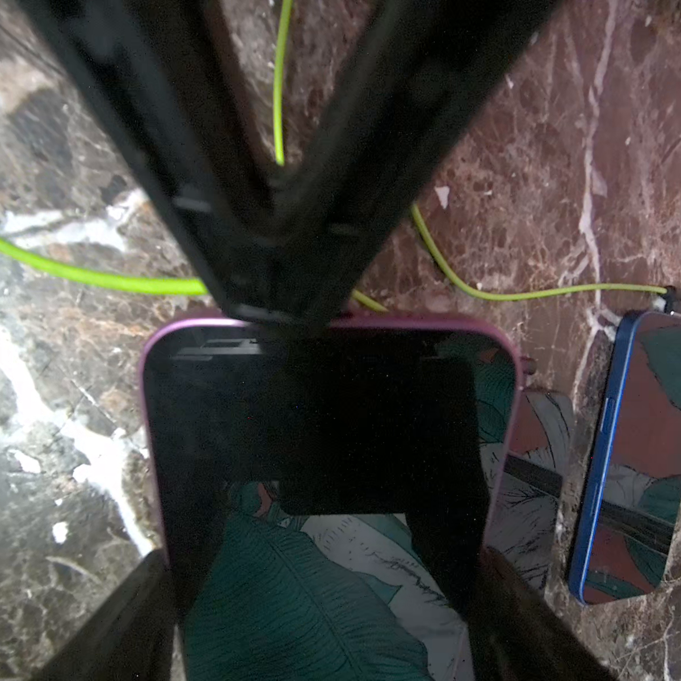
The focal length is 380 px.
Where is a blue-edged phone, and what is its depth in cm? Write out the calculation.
Location: (644, 459)
Edge pixels: (608, 602), (672, 311)
Size in the image = sqrt((672 - 608)^2 + (602 - 311)^2) = 298 px
Real size: about 15.0 cm
Depth = focal length * real size / size in the image = 380 * 15.0 / 298 = 19.1 cm
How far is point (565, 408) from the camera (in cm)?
18.8
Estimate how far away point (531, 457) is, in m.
0.18
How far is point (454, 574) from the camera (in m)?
0.08
